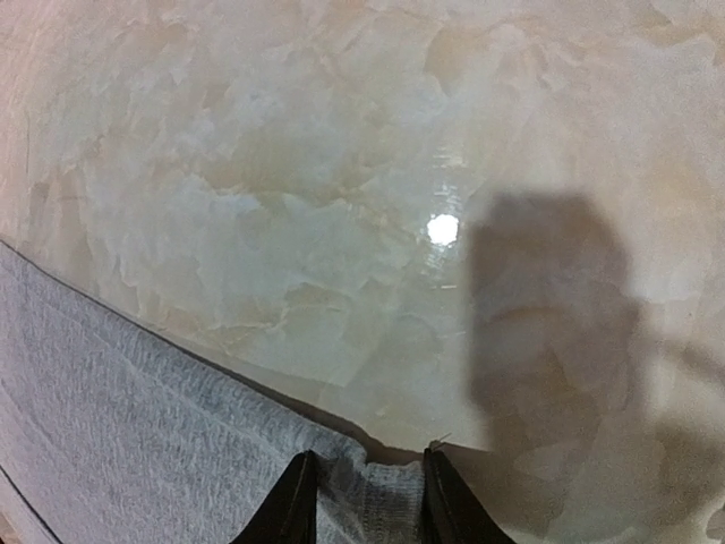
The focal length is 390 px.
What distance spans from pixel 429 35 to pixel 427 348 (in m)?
0.08

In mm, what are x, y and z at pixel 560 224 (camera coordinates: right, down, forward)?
(47, -11, 84)

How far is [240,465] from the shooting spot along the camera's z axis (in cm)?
11.2

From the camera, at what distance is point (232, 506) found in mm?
115

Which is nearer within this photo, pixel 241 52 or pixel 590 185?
pixel 590 185

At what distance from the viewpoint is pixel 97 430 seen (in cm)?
14.3

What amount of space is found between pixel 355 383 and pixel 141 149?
0.12 meters

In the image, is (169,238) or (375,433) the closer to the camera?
(375,433)

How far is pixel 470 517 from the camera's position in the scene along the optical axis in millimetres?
61

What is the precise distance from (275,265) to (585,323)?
0.08 metres

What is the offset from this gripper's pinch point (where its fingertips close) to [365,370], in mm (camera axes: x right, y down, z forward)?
(-1, -26, 7)

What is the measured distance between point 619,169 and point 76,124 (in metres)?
0.22

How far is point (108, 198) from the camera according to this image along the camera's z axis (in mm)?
133

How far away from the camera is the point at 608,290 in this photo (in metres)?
0.08

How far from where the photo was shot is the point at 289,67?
0.10 meters

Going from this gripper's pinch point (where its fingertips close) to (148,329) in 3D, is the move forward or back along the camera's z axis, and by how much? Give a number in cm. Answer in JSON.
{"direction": "forward", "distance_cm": 3.3}

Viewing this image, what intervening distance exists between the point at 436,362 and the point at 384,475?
35 millimetres

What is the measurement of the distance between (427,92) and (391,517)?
115 millimetres

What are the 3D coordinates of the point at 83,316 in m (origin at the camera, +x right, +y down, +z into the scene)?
(-0.127, 0.021, 0.142)

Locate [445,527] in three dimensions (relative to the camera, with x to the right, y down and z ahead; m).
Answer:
(0.016, 0.051, 0.065)

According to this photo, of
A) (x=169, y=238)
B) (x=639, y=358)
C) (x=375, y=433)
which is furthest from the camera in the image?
(x=169, y=238)

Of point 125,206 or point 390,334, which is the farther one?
point 125,206

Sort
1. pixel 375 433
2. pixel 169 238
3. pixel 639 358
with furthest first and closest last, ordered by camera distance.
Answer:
1. pixel 169 238
2. pixel 375 433
3. pixel 639 358

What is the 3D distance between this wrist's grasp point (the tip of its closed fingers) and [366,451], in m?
0.008

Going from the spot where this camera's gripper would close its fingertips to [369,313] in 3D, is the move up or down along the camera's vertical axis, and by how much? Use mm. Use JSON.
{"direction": "up", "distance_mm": 42}

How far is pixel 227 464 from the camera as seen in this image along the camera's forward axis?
4.50 inches

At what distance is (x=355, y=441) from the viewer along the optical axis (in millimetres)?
102
